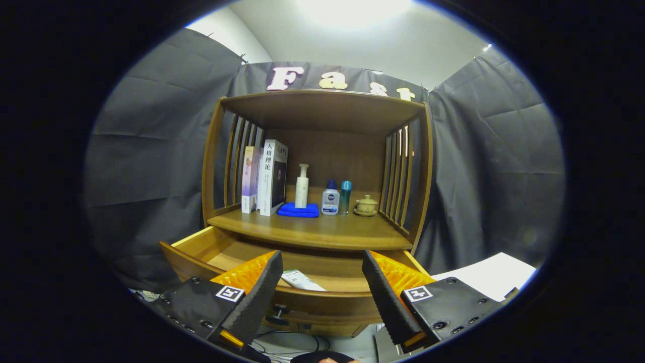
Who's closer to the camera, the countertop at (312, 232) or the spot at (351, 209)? The countertop at (312, 232), I think.
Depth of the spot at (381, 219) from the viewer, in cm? It's roughly 56.0 cm from the lens.
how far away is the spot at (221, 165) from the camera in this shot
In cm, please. 85.2 cm from the camera.
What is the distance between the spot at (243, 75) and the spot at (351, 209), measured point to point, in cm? Around 141.8 cm, point to point.
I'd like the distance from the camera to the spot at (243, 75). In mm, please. It's 901 mm away.
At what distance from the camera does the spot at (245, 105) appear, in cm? Estimated at 38.3 cm.
